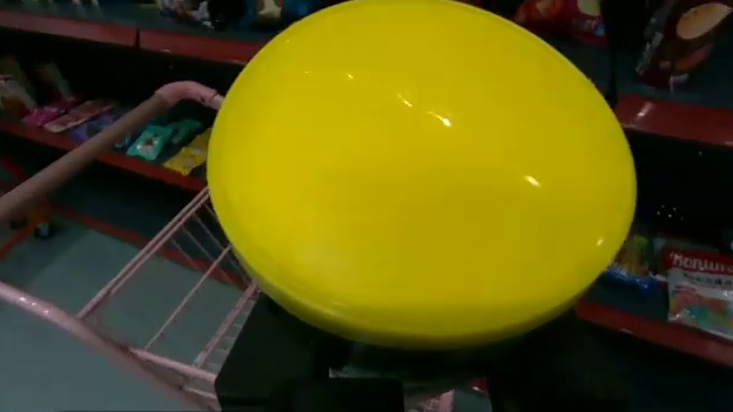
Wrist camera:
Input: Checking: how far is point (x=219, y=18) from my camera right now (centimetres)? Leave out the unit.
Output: 76
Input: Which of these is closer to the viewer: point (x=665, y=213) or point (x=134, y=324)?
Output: point (x=665, y=213)
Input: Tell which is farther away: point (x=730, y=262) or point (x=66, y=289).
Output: point (x=66, y=289)
